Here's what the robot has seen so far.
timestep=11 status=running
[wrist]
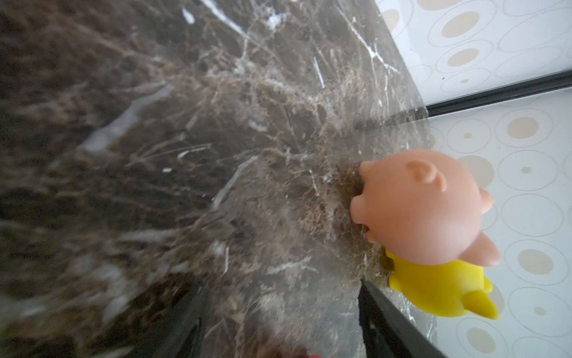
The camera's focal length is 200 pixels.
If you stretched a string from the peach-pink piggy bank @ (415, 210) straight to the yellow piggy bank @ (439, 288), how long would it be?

~5.7 inches

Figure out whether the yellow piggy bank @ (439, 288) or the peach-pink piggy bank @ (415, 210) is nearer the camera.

The peach-pink piggy bank

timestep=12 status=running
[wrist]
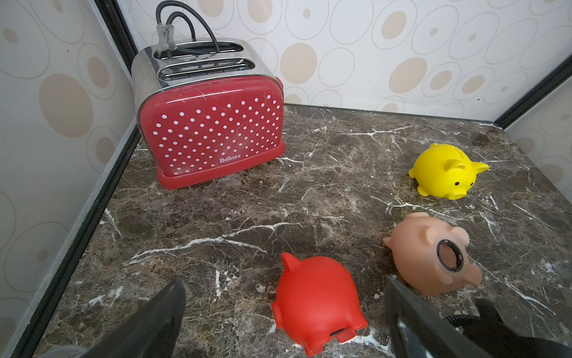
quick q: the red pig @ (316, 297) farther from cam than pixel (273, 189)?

No

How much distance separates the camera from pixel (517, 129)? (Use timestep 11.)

~22.2 inches

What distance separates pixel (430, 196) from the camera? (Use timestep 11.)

~6.6 inches

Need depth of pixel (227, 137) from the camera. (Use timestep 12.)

~14.4 inches

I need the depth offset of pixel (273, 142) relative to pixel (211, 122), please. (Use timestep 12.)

~4.3 inches

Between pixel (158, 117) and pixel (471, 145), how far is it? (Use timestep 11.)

~33.2 inches

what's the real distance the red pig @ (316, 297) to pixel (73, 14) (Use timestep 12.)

~24.8 inches

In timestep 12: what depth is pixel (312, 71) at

~23.1 inches

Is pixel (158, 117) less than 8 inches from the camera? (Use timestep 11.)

Yes

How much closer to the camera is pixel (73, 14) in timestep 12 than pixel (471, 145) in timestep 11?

9.7 inches

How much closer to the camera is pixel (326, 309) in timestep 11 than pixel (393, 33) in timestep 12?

13.5 inches

